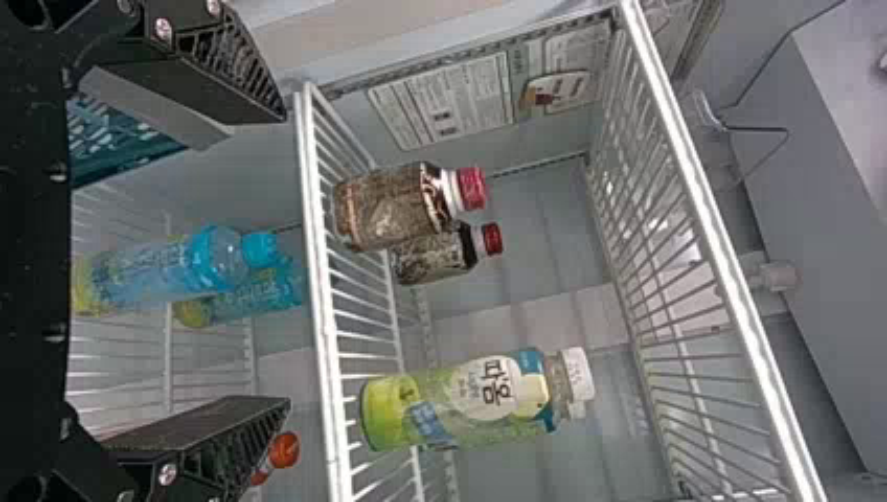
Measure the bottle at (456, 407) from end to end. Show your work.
Real span ~ 17.7 cm
Endpoints: (362, 426), (592, 381)
Apparent span = sqrt((592 - 362)**2 + (426 - 381)**2) = 234 px
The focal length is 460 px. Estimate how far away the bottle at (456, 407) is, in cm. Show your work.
Depth = focal length * real span / apparent span = 460 * 17.7 / 234 = 34.8 cm
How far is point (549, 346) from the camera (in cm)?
62.4
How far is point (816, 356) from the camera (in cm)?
54.4
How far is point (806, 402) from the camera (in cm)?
55.5
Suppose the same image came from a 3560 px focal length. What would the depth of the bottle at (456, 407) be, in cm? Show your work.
Depth = focal length * real span / apparent span = 3560 * 17.7 / 234 = 269.3 cm
